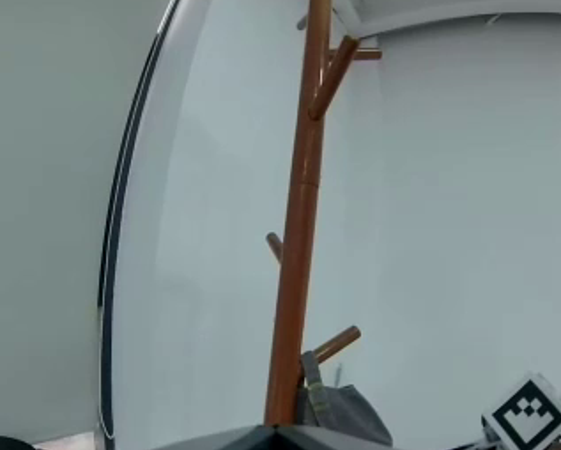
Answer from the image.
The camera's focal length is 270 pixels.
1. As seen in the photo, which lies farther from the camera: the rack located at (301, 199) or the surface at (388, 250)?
the surface at (388, 250)
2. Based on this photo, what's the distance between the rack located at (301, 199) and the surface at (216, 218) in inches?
16.1in
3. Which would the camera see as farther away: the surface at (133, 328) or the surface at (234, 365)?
the surface at (234, 365)
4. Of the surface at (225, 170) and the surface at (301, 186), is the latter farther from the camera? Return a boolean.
false
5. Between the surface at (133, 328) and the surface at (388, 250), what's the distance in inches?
41.8in
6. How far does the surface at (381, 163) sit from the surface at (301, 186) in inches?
44.6in
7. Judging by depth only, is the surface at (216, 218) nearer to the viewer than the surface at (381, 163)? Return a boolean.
true
